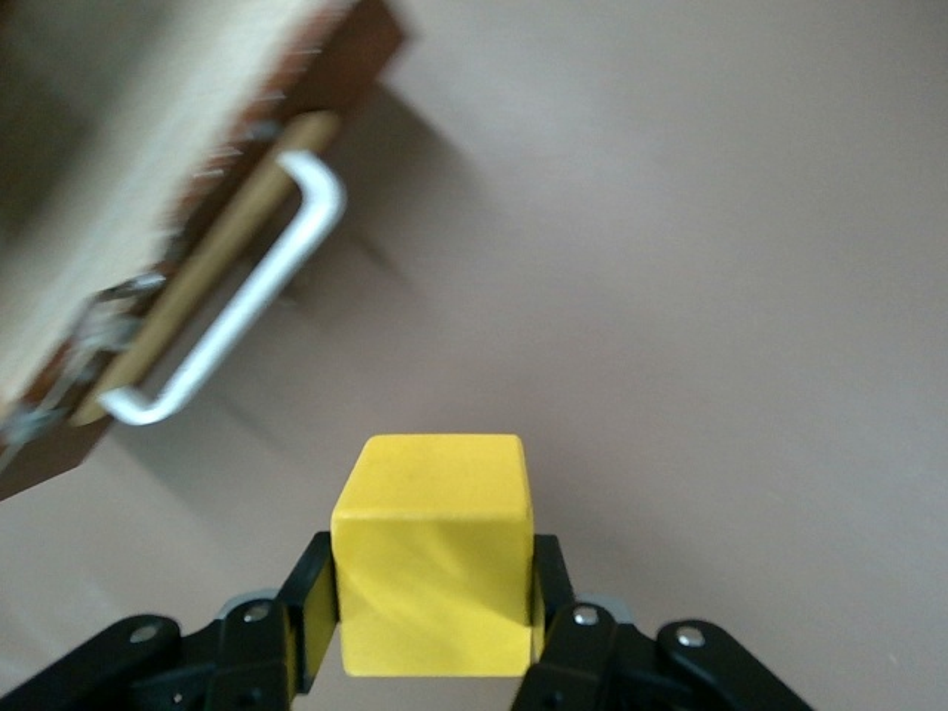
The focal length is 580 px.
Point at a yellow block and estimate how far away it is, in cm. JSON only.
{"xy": [433, 571], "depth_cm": 13.9}
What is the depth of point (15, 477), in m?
0.290
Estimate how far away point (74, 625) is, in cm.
50.6
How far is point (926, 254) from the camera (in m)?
0.376
